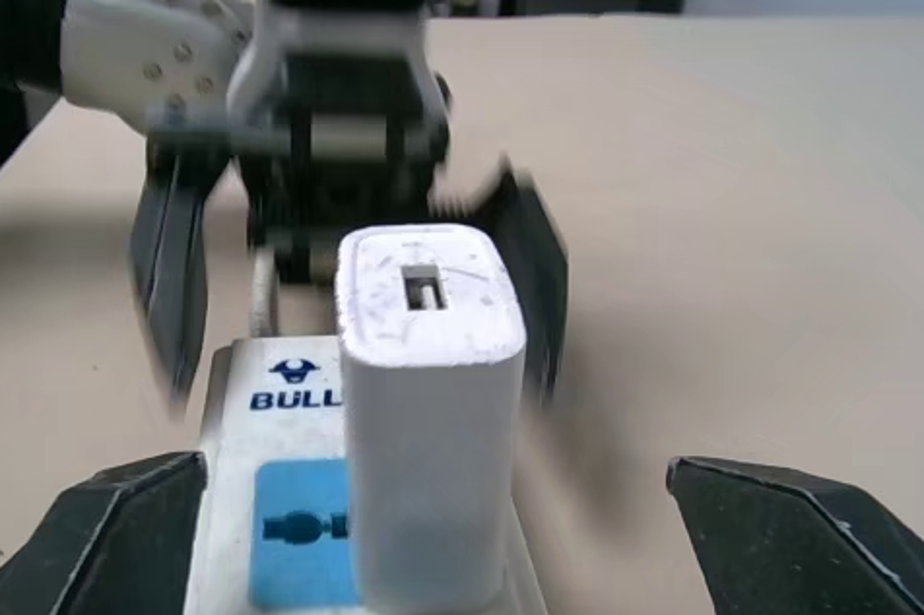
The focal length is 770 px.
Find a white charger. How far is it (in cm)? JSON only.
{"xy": [431, 324], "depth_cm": 8.9}
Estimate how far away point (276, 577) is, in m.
0.108
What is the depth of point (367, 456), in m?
0.089
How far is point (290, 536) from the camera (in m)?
0.119
